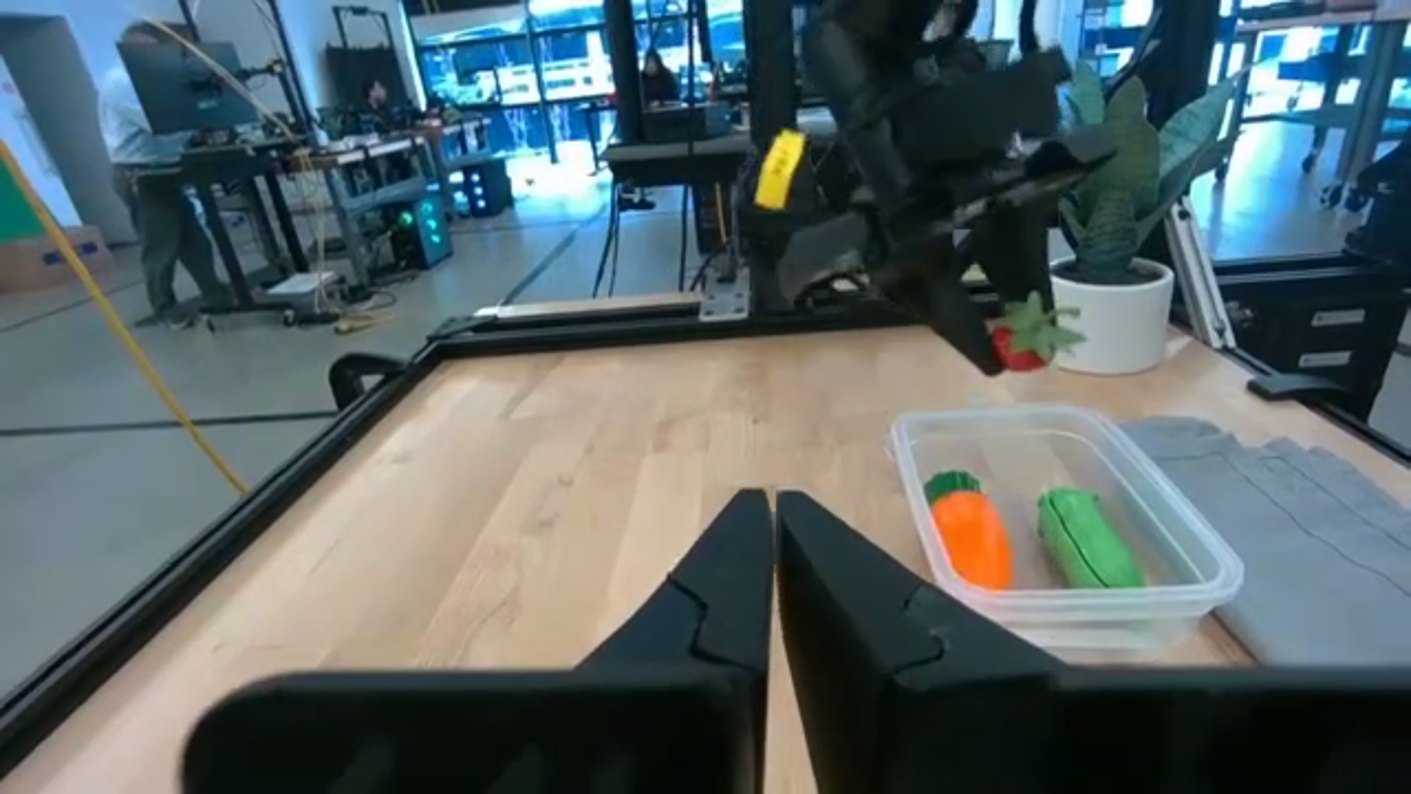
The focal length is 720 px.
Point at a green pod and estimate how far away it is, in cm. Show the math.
Position in the image: (1090, 552)
Endpoints: (1057, 562), (1112, 528)
Span in pixels = √((1112 - 1057)² + (562 - 528)²) = 65 px
Actual span ≈ 3.0 cm
Distance = focal length · actual span / span in pixels = 720 · 3.0 / 65 = 33.2 cm
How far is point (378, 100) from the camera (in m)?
4.48
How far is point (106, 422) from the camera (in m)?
2.96
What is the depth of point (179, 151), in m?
3.61
